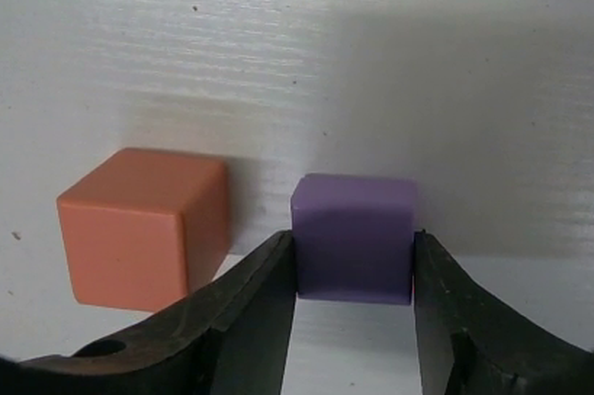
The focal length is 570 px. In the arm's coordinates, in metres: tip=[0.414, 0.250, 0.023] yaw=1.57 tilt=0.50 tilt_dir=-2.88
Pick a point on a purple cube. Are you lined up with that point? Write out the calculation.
Purple cube: at (353, 235)
Going straight down, the gripper lands at: (353, 246)
Gap right in the image ≈ 0.002 m
Gap up in the image ≈ 0.008 m
Image right, in the arm's axes = (cos(yaw), sin(yaw)) = (cos(1.57), sin(1.57)) = (0.001, 1.000)
Image up, in the arm's axes = (-sin(yaw), cos(yaw)) = (-1.000, 0.001)
Move = gap right × image right + gap up × image up = 0.002 × (0.001, 1.000) + 0.008 × (-1.000, 0.001) = (-0.008, 0.002) m
Target = tip + move = (0.414, 0.250) + (-0.008, 0.002) = (0.406, 0.252) m
Distance to move = √((-0.008)² + 0.002²) = 0.008 m
Lined up (within 0.02 m)? 0.008 < 0.02, so yes
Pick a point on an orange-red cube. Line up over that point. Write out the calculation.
Orange-red cube: at (138, 228)
Going straight down, the gripper lands at: (353, 246)
Gap right in the image ≈ -0.043 m
Gap up in the image ≈ 0.015 m
Image right, in the arm's axes = (cos(yaw), sin(yaw)) = (cos(1.57), sin(1.57)) = (0.001, 1.000)
Image up, in the arm's axes = (-sin(yaw), cos(yaw)) = (-1.000, 0.001)
Move = gap right × image right + gap up × image up = -0.043 × (0.001, 1.000) + 0.015 × (-1.000, 0.001) = (-0.015, -0.043) m
Target = tip + move = (0.414, 0.250) + (-0.015, -0.043) = (0.399, 0.207) m
Distance to move = √((-0.015)² + (-0.043)²) = 0.046 m
Lined up before moving (within 0.02 m)? 0.046 ≥ 0.02, so no
